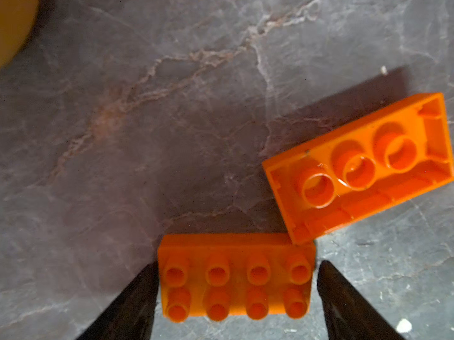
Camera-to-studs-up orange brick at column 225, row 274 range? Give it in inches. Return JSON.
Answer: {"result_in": 3.3}
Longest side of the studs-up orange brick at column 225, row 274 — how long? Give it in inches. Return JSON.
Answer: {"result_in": 2.4}
